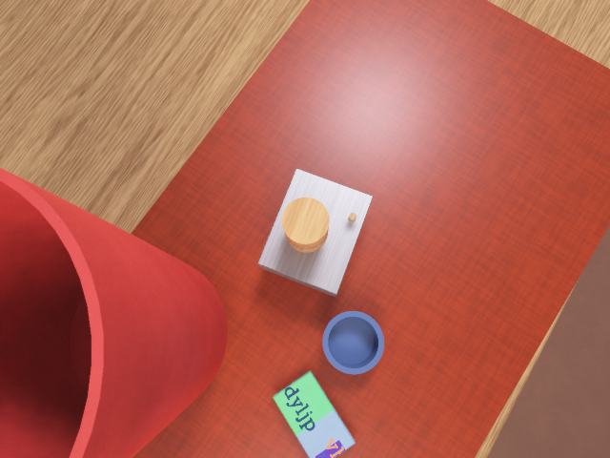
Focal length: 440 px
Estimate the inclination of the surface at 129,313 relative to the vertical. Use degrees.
approximately 1 degree
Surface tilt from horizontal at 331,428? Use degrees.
approximately 0 degrees
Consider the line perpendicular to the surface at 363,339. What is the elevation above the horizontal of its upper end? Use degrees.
approximately 90 degrees
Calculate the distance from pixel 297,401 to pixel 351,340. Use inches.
approximately 2 in
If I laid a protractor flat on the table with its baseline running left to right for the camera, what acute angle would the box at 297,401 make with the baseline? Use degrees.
approximately 57 degrees
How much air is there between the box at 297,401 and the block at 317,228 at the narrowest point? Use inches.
approximately 2 in
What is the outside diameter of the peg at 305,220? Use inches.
approximately 1 in
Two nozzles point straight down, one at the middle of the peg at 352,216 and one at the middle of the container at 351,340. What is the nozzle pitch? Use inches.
approximately 3 in
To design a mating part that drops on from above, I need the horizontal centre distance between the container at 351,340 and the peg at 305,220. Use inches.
approximately 3 in
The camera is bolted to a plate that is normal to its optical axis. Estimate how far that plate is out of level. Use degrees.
approximately 11 degrees
